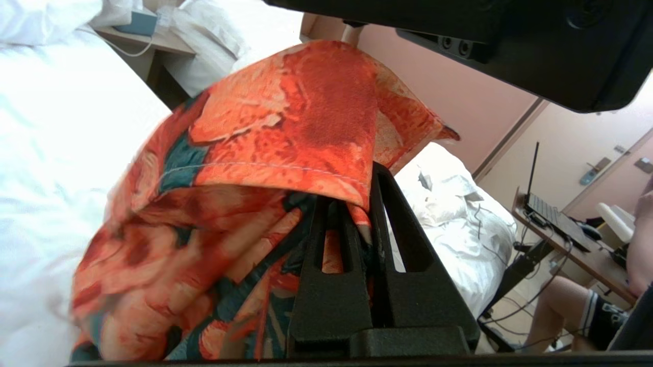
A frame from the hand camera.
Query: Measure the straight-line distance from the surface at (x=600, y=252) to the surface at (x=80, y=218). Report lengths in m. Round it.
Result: 1.53 m.
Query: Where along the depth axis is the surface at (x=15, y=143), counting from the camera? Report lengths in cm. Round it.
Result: 51 cm.
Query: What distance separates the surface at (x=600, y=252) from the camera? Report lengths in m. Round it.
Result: 1.18 m.
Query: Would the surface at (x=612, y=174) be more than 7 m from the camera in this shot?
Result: No.
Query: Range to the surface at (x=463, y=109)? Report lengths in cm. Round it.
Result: 271 cm.
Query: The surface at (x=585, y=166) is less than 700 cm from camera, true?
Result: Yes.
